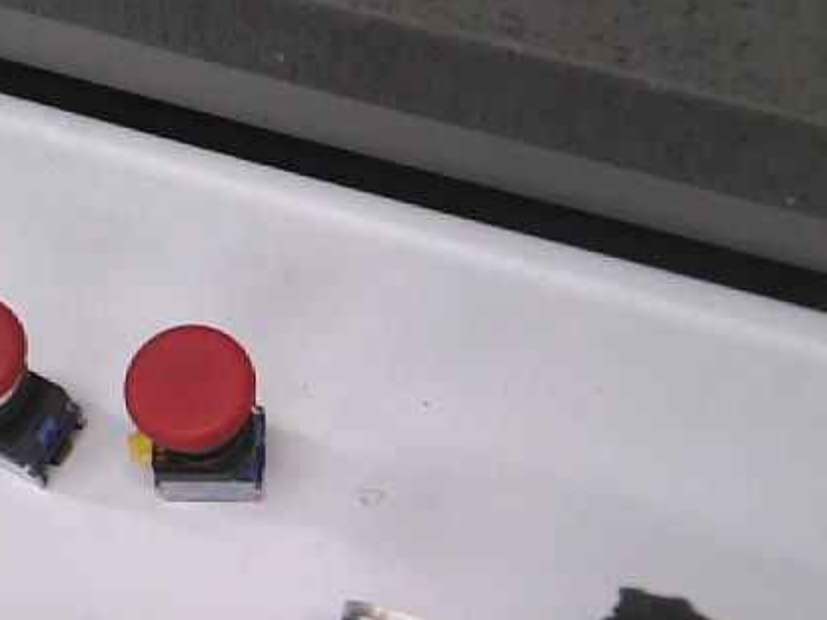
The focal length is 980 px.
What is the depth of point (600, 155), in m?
0.313
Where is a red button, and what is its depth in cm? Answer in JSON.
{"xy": [190, 379], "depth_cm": 28.0}
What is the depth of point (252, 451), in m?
0.317
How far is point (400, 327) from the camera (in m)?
0.361
